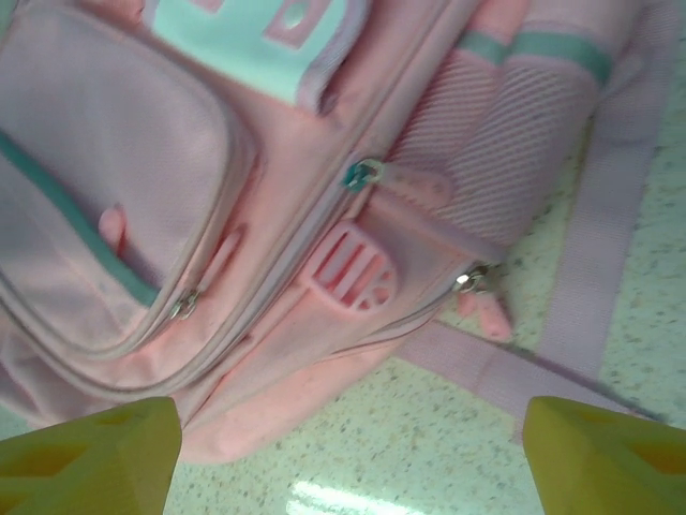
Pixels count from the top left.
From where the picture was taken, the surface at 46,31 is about 249 mm away.
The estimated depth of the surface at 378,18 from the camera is 174 mm.
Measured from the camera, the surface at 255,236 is 185 mm away.
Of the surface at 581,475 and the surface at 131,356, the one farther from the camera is the surface at 131,356.
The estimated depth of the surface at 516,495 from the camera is 191 mm.
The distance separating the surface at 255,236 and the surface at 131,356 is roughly 89 mm.
